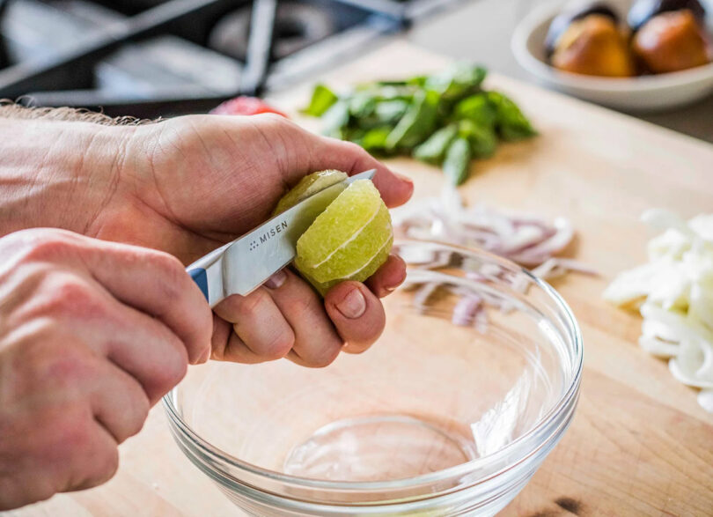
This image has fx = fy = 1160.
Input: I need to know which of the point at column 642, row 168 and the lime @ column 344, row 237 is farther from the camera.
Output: The point at column 642, row 168
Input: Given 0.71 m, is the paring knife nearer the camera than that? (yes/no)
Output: Yes
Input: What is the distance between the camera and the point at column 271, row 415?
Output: About 0.563 m
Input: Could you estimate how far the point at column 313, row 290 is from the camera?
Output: About 0.531 m
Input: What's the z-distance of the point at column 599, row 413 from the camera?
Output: About 0.559 m
